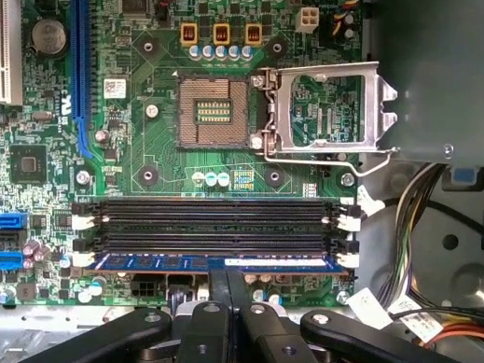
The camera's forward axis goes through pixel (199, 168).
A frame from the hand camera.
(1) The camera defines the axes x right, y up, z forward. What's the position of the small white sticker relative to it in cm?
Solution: [-5.0, 4.8, 21.6]
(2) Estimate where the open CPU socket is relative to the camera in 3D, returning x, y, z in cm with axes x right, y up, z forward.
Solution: [1.0, 3.3, 21.6]
